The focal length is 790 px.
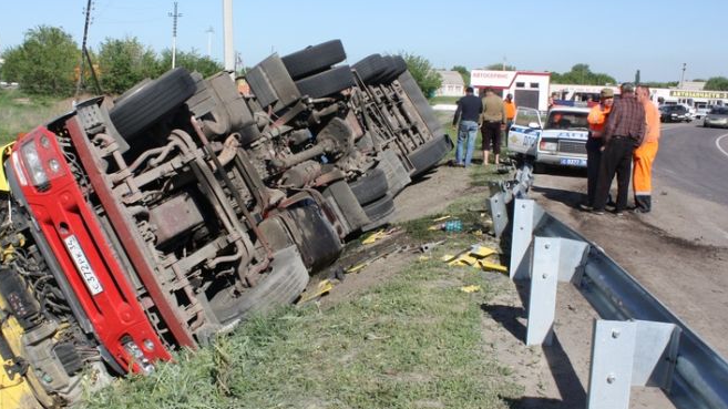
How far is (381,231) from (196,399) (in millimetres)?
5391

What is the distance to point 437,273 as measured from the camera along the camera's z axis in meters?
5.94

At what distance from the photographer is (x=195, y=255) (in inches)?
230

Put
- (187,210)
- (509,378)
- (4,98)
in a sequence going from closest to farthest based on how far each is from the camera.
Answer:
(509,378)
(187,210)
(4,98)

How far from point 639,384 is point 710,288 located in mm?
3678

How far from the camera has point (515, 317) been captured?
4.82 meters

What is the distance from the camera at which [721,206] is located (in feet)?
36.8

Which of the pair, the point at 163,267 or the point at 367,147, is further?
the point at 367,147

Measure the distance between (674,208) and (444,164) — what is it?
5.65 meters

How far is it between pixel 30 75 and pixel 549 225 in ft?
203

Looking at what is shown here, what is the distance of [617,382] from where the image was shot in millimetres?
2882

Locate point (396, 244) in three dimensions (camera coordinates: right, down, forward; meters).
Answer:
(0.32, 0.40, 7.91)

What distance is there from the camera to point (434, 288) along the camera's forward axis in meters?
5.51

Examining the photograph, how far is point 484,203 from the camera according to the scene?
9.47 m

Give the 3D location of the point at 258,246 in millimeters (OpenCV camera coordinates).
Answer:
(-833, 333, 6203)

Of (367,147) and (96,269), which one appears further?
(367,147)

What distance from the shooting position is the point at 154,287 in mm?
5160

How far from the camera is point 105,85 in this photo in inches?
1976

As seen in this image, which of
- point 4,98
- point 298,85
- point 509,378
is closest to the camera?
point 509,378

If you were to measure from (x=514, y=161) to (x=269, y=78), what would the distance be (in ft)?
26.6

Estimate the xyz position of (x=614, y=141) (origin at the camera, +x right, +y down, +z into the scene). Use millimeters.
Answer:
(2856, -722, 9286)

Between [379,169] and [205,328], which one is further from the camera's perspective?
[379,169]

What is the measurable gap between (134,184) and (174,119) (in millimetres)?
1198
